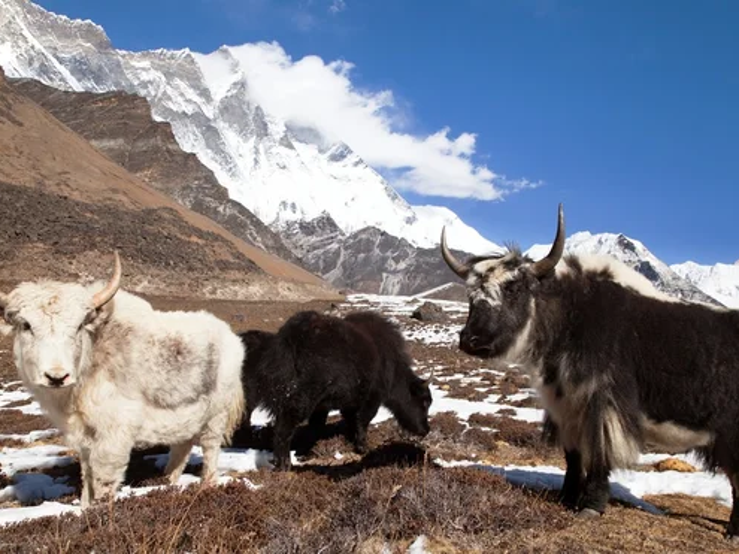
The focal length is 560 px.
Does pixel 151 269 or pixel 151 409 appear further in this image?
pixel 151 269

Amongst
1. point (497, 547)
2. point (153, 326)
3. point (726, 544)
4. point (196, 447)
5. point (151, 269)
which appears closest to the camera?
point (497, 547)

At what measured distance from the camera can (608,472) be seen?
15.5 ft

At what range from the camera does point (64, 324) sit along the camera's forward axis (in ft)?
14.6

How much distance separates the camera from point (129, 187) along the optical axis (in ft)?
237

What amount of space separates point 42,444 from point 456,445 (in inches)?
248

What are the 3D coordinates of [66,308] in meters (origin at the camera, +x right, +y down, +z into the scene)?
(-2.44, 0.25, 4.51)

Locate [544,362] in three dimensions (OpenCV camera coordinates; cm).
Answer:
(153, 75, 498)

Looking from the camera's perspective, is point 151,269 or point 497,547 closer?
point 497,547

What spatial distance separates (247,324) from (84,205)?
32958mm

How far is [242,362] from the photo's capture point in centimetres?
647

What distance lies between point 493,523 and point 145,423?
3.16 meters

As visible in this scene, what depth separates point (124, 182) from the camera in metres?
73.0

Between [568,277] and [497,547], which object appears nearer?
[497,547]

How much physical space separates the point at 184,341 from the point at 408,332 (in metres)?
33.6

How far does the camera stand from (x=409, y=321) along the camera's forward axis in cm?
4632

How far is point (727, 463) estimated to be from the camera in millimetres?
4893

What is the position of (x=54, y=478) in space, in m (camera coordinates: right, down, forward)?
(-3.45, 2.21, 6.14)

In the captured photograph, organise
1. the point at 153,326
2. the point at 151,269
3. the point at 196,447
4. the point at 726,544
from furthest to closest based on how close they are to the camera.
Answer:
the point at 151,269 → the point at 196,447 → the point at 153,326 → the point at 726,544

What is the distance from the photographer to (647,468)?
771 centimetres

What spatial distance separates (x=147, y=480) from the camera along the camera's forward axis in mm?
6029

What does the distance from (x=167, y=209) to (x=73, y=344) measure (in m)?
70.5

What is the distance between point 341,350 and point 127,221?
188ft
